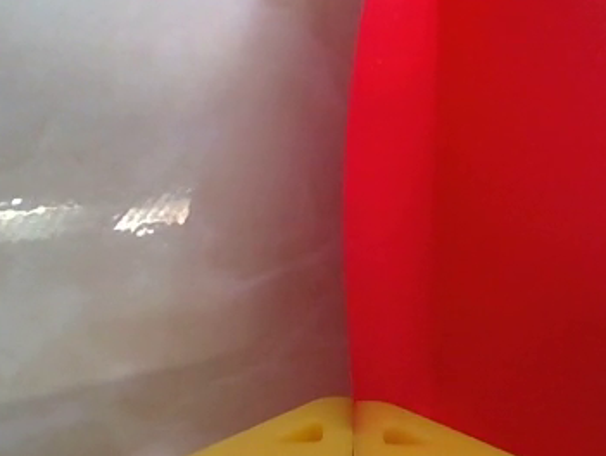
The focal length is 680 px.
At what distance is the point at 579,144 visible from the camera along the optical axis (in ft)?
0.329

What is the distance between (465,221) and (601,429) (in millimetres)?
40

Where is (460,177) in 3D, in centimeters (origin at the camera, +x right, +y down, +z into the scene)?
(2.6, -0.8, 10.9)

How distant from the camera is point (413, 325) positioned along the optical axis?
4.33 inches

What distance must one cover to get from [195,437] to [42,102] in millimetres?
54

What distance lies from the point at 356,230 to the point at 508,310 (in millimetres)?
30

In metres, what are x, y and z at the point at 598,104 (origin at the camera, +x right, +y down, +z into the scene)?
(0.044, -0.019, 0.098)

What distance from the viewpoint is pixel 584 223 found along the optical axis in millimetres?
102

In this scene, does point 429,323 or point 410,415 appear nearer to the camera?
point 410,415

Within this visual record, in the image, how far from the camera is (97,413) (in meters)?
0.098

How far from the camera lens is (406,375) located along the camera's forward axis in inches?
4.25

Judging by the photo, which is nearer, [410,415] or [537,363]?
[410,415]

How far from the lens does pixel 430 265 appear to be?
0.368ft

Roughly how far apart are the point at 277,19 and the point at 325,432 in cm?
6.4

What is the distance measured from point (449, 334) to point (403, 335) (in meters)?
0.010

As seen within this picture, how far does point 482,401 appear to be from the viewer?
0.368ft

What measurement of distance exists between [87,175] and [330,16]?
4.8 centimetres

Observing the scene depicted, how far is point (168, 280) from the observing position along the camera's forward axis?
102mm

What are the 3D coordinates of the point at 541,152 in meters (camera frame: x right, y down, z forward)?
(0.037, -0.012, 0.103)

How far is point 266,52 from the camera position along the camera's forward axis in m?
0.108
